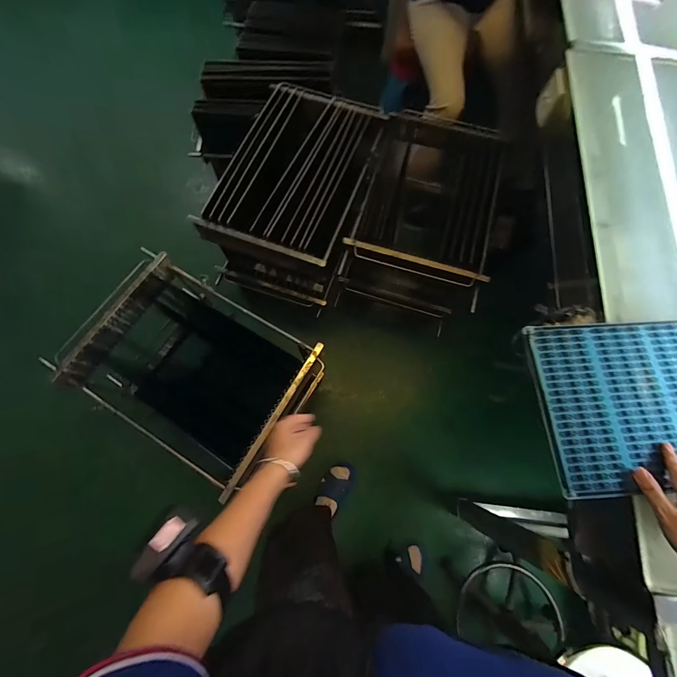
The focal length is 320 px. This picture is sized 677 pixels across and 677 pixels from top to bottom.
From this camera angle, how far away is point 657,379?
49.9cm

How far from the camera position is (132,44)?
1.09 meters

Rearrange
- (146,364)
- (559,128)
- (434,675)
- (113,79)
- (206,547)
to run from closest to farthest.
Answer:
(434,675) < (206,547) < (559,128) < (146,364) < (113,79)

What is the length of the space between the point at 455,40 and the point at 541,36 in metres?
0.26

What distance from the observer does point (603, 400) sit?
48.9cm

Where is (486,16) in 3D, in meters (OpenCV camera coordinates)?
(0.632, -1.373, 1.347)

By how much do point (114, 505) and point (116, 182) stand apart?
1138mm

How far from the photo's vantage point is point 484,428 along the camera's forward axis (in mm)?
1082

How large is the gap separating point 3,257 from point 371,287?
1719 millimetres

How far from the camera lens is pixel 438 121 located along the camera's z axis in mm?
1160

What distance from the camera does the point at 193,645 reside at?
11.01 inches

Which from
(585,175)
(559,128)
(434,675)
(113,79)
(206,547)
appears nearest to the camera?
(434,675)

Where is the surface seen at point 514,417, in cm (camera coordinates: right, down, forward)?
(56.0, 25.1, 100.9)

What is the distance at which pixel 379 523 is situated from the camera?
3.963ft

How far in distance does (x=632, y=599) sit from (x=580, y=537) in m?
0.10

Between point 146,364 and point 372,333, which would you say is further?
point 372,333

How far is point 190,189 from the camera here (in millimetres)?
1424

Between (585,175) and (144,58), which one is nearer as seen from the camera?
(585,175)

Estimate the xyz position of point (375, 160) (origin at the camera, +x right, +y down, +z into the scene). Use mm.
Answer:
(123, -598, 1061)

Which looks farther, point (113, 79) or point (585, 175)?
point (113, 79)

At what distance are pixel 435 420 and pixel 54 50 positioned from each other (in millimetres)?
1790

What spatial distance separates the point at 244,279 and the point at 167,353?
0.37 meters

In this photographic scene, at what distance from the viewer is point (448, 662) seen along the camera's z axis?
214 mm
